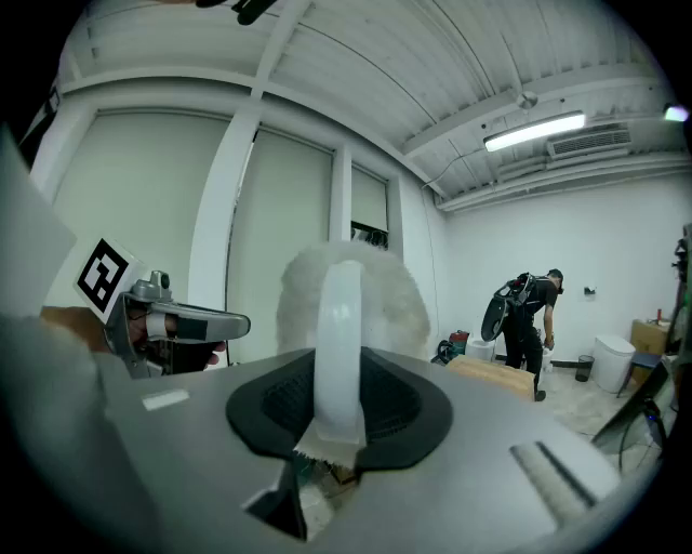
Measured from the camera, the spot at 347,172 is 1.44 m away.
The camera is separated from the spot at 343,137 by 1.43 m.
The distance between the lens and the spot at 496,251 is 2.02 m.
